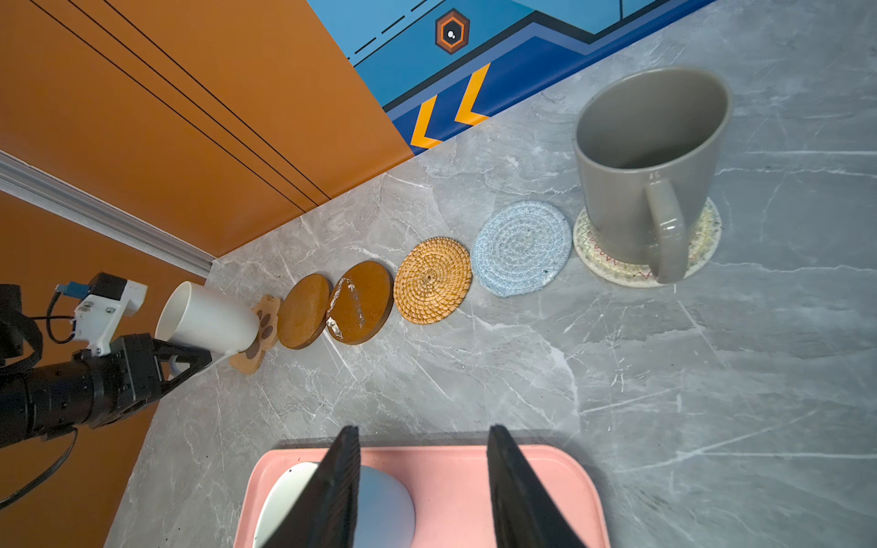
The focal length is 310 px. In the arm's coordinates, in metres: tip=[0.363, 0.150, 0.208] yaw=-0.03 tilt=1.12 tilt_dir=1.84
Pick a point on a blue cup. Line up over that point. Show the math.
Blue cup: pixel (384, 507)
Spot straight below the gripper: (554, 459)
Gap right in the image ≈ -0.118 m
Gap up in the image ≈ -0.028 m
Image right, in the arm's axes = (cos(yaw), sin(yaw)) = (cos(-0.03), sin(-0.03)) = (1.000, -0.030)
Image up, in the arm's axes = (-sin(yaw), cos(yaw)) = (0.030, 1.000)
Move = gap right × image right + gap up × image up = -0.118 × (1.000, -0.030) + (-0.028) × (0.030, 1.000) = (-0.119, -0.024) m
Goal = tip + move = (0.363, 0.150) + (-0.119, -0.024) = (0.244, 0.126) m
Distance to move = √((-0.119)² + (-0.024)²) = 0.121 m
Lined up to begin with (within 0.02 m)? 0.121 ≥ 0.02, so no
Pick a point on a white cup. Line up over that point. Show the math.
White cup: pixel (209, 318)
Spot straight below the gripper: (554, 459)
Gap right in the image ≈ -0.391 m
Gap up in the image ≈ 0.158 m
Image right, in the arm's axes = (cos(yaw), sin(yaw)) = (cos(-0.03), sin(-0.03)) = (1.000, -0.030)
Image up, in the arm's axes = (-sin(yaw), cos(yaw)) = (0.030, 1.000)
Move = gap right × image right + gap up × image up = -0.391 × (1.000, -0.030) + 0.158 × (0.030, 1.000) = (-0.386, 0.170) m
Goal = tip + move = (0.363, 0.150) + (-0.386, 0.170) = (-0.023, 0.320) m
Distance to move = √((-0.386)² + 0.170²) = 0.422 m
Lined up to begin with (within 0.02 m)? 0.422 ≥ 0.02, so no
